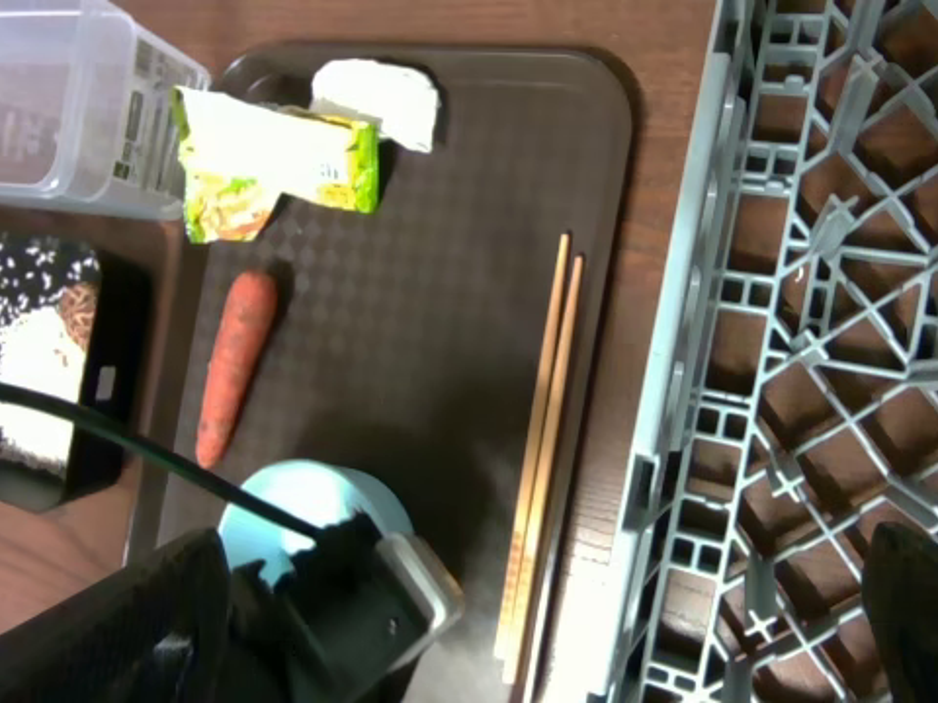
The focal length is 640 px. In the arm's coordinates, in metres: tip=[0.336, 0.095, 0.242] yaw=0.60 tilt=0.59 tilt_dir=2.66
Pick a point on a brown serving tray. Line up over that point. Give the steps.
Brown serving tray: pixel (391, 391)
Spot straight below the gripper: (698, 457)
Error right in the image ≈ -0.183 m
Error up in the image ≈ 0.034 m
Image right, in the arm's axes = (cos(yaw), sin(yaw)) = (cos(0.60), sin(0.60)) = (0.825, 0.565)
Image up, in the arm's axes = (-sin(yaw), cos(yaw)) = (-0.565, 0.825)
Move = error right · image right + error up · image up = -0.183 · (0.825, 0.565) + 0.034 · (-0.565, 0.825) = (-0.170, -0.075) m
Target = tip + move = (0.336, 0.095) + (-0.170, -0.075) = (0.166, 0.020) m
Distance to move = √((-0.170)² + (-0.075)²) = 0.186 m
Lined up before the move (within 0.02 m)? 0.186 ≥ 0.02, so no
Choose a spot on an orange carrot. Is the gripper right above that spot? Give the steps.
Orange carrot: pixel (249, 315)
Spot straight below the gripper: (698, 457)
Error right in the image ≈ -0.270 m
Error up in the image ≈ 0.080 m
Image right, in the arm's axes = (cos(yaw), sin(yaw)) = (cos(0.60), sin(0.60)) = (0.825, 0.565)
Image up, in the arm's axes = (-sin(yaw), cos(yaw)) = (-0.565, 0.825)
Move = error right · image right + error up · image up = -0.270 · (0.825, 0.565) + 0.080 · (-0.565, 0.825) = (-0.268, -0.087) m
Target = tip + move = (0.336, 0.095) + (-0.268, -0.087) = (0.068, 0.008) m
Distance to move = √((-0.268)² + (-0.087)²) = 0.282 m
Lined up (within 0.02 m)? 0.282 ≥ 0.02, so no
